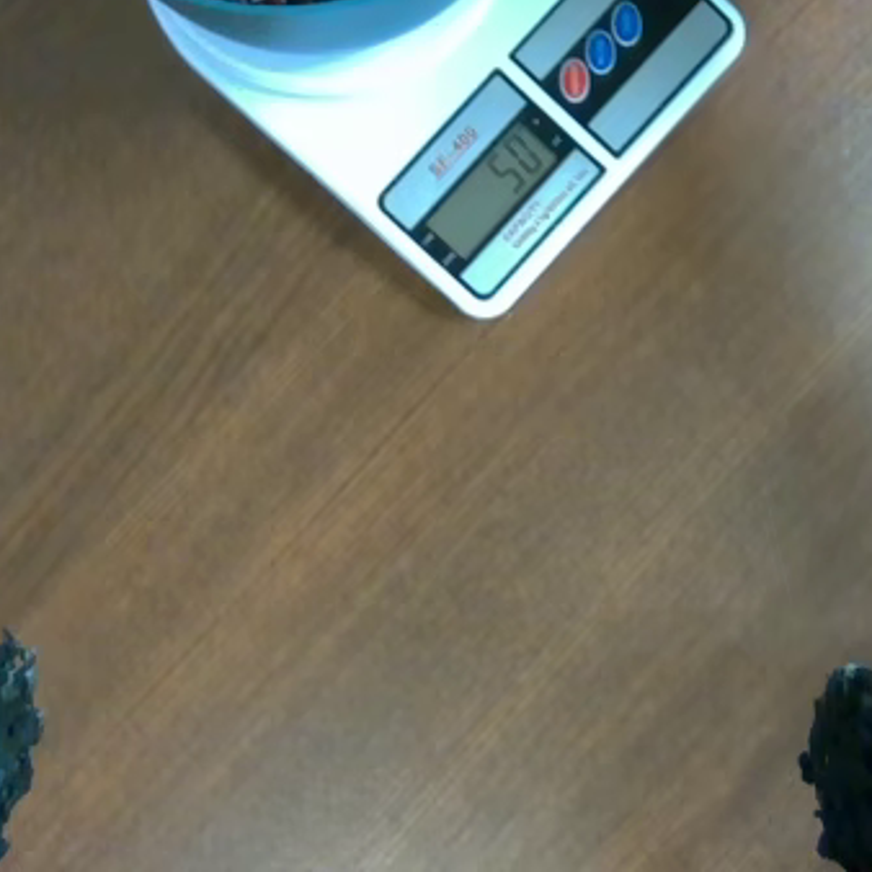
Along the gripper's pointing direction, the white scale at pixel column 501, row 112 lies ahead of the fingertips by 26 centimetres.
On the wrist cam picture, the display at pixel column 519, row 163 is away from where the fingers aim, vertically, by 2 centimetres up.
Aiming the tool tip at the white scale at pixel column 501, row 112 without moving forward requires 2 centimetres right and 3 centimetres up.
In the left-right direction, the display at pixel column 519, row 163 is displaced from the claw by 3 centimetres right.
